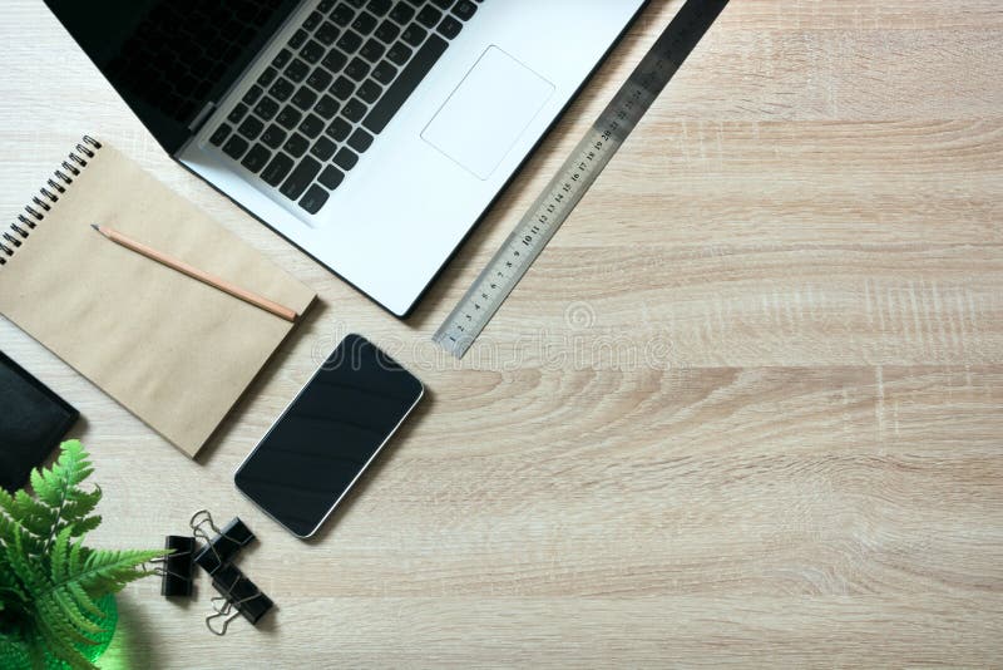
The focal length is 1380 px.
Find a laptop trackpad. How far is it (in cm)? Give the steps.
Location: (488, 112)
Opposite edges: (450, 157), (525, 67)
Size in the image = sqrt((525 - 450)^2 + (157 - 67)^2) = 117 px
True size: about 8.8 cm
Depth = focal length * true size / size in the image = 1380 * 8.8 / 117 = 103.8 cm
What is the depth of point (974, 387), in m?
1.008
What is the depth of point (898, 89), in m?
1.038
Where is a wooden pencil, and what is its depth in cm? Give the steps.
Location: (196, 274)
Opposite edges: (90, 226), (296, 316)
Size in the image = sqrt((296 - 90)^2 + (316 - 226)^2) = 225 px
True size: about 16.6 cm
Depth = focal length * true size / size in the image = 1380 * 16.6 / 225 = 101.8 cm
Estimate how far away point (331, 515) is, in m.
1.002
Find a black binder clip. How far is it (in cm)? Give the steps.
Location: (236, 599)
Opposite edges: (225, 634), (240, 570)
Size in the image = sqrt((240 - 225)^2 + (634 - 570)^2) = 66 px
True size: about 4.7 cm
Depth = focal length * true size / size in the image = 1380 * 4.7 / 66 = 98.3 cm
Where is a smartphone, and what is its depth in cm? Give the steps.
Location: (327, 436)
Opposite edges: (267, 513), (390, 358)
Size in the image = sqrt((390 - 267)^2 + (513 - 358)^2) = 198 px
True size: about 14.5 cm
Depth = focal length * true size / size in the image = 1380 * 14.5 / 198 = 101.1 cm
